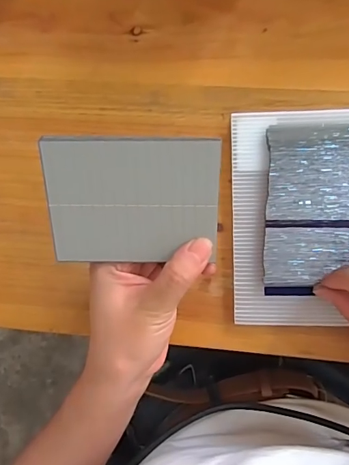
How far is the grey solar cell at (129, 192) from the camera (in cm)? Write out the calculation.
Edge pixels: (46, 199), (218, 199)
True size ≈ 10.3 cm
Apparent size = 218 − 46 = 172 px
Focal length ≈ 430 px
Distance from the camera = focal length × true size ÷ apparent size = 430 × 10.3 ÷ 172 = 25.8 cm
